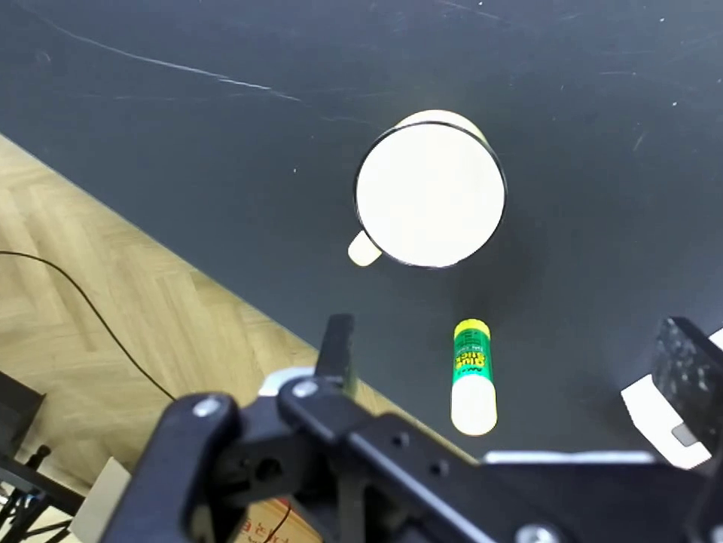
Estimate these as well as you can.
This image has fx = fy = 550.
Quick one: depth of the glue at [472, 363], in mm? Roughly 401 mm from the viewpoint.
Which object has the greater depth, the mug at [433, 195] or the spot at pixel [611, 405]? The spot at pixel [611, 405] is further.
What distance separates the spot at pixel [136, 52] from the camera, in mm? I'd estimate 423 mm.
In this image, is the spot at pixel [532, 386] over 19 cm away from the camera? Yep
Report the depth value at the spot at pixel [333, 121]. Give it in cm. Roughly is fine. Maybe 42 cm.
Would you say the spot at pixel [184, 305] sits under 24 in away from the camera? Nope
